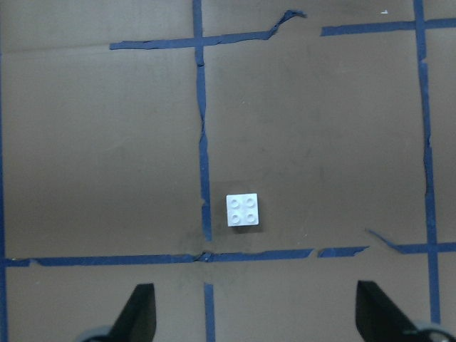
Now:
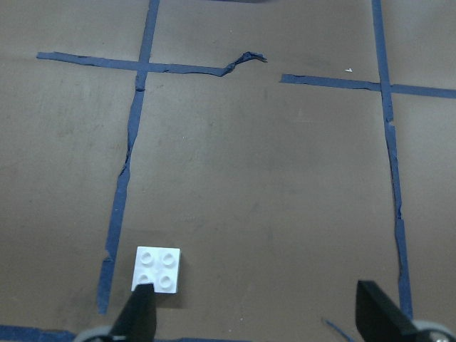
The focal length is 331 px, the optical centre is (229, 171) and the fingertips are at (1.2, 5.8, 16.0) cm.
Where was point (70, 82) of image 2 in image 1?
[143, 67]
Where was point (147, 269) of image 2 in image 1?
[236, 210]
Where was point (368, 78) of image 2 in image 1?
[402, 17]
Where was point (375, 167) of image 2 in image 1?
[408, 105]
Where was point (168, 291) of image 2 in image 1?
[253, 223]
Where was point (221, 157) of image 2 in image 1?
[276, 115]
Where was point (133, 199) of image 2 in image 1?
[214, 159]
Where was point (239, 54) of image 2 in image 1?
[281, 14]
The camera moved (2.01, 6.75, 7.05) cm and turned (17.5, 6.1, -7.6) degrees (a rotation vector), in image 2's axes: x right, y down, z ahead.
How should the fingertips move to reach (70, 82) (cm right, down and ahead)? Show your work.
In image 1: (143, 67)
Lens distortion: small
Without the rotation = (143, 67) rotated by (-17.5, -6.1, 7.6) degrees = (117, 157)
Disparity in y = 157 - 82 = 75 px
Pixels from centre = 157 - 171 = -14 px
Depth = (focal length * move down - pixels from centre * move ahead) / disparity = (331 * 6.75 - (-14) * 7.05) / 75 = (2234.25 - (-98.7)) / 75 = 2332.95 / 75 = 31.1 cm
Right of the camera = (x - centre x) * depth / focal length = (70 - 229) * 31.1 / 331 = -14.9 cm
Down from the camera = (y - centre y) * depth / focal length = (82 - 171) * 31.1 / 331 = -8.4 cm
From the fingertips = (right, down, depth) - fingertips = (-14.9, -8.4, 31.1) - (1.2, 5.8, 16.0) = (-16.1, -14.2, 15.1) cm
Between the fingers? no
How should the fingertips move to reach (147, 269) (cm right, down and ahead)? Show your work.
In image 1: (236, 210)
Lens distortion: small
Without the rotation = (236, 210) rotated by (-17.5, -6.1, 7.6) degrees = (187, 318)
Disparity in y = 318 - 269 = 49 px
Pixels from centre = 318 - 171 = 147 px
Depth = (focal length * move down - pixels from centre * move ahead) / disparity = (331 * 6.75 - 147 * 7.05) / 49 = (2234.25 - 1036.35) / 49 = 1197.9 / 49 = 24.4 cm
Right of the camera = (x - centre x) * depth / focal length = (147 - 229) * 24.4 / 331 = -6.0 cm
Down from the camera = (y - centre y) * depth / focal length = (269 - 171) * 24.4 / 331 = 7.2 cm
From the fingertips = (right, down, depth) - fingertips = (-6.0, 7.2, 24.4) - (1.2, 5.8, 16.0) = (-7.2, 1.4, 8.4) cm
Between the fingers? no
